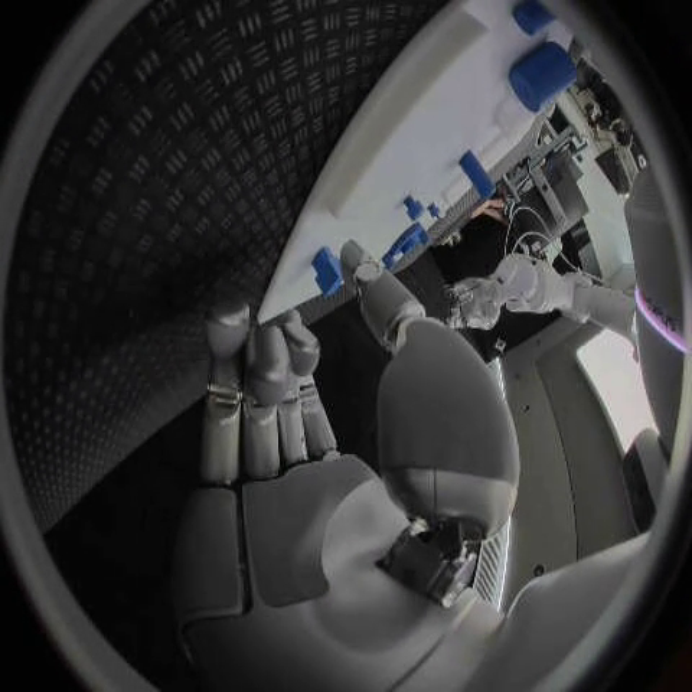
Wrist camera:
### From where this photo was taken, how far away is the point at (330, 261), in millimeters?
135

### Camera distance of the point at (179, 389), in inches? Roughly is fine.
5

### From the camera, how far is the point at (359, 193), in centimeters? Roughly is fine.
8

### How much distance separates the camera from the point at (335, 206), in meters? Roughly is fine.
0.08

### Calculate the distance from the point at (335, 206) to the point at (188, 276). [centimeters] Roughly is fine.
7

